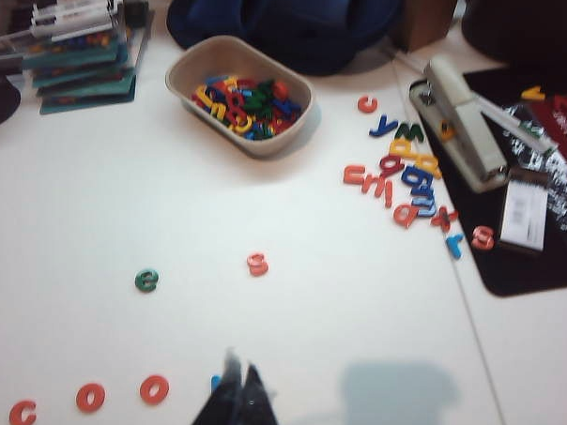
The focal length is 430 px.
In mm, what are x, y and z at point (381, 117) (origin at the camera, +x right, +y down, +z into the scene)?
(118, -114, 514)

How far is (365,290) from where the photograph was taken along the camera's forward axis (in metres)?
0.418

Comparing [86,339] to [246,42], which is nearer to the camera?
[86,339]

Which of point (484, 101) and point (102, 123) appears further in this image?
point (102, 123)

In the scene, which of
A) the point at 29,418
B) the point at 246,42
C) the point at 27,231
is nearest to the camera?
the point at 29,418

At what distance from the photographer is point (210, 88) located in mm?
546

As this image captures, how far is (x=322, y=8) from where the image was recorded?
1.610 feet

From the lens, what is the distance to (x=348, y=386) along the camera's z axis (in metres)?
0.376

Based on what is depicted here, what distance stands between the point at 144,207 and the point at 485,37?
0.472 meters

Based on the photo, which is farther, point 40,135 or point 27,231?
point 40,135

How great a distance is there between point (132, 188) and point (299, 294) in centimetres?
23.7

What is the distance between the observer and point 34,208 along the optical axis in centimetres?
50.2

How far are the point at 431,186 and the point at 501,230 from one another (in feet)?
0.275

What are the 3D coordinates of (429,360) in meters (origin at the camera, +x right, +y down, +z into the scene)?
(0.129, 0.131, 0.380)

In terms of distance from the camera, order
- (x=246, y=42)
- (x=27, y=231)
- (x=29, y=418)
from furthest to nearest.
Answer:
1. (x=246, y=42)
2. (x=27, y=231)
3. (x=29, y=418)

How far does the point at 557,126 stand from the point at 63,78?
61.1 cm

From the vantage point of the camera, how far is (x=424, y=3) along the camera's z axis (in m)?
0.510

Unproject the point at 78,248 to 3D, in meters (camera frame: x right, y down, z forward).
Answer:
(-0.225, 0.039, 0.471)

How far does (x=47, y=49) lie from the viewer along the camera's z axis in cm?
56.9

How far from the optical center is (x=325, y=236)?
1.476 feet

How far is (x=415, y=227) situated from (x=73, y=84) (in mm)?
479

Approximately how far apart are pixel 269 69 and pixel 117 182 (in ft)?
0.754

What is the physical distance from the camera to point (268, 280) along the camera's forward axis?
432mm
